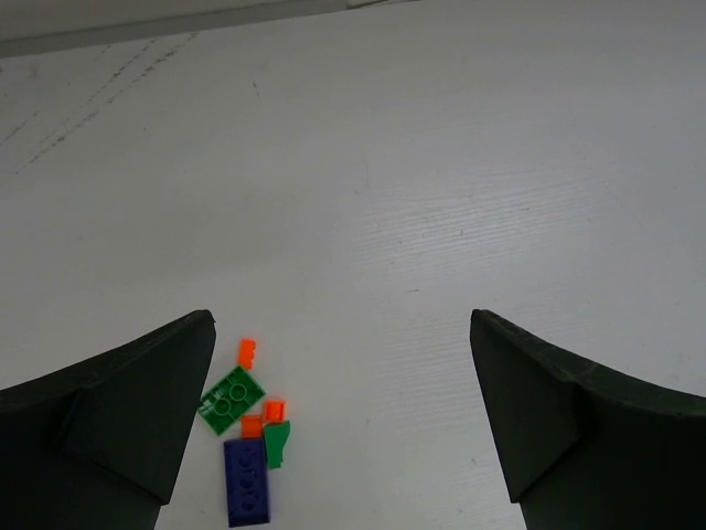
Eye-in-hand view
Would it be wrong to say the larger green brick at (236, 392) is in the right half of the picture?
Yes
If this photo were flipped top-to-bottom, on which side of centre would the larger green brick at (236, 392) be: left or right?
Left
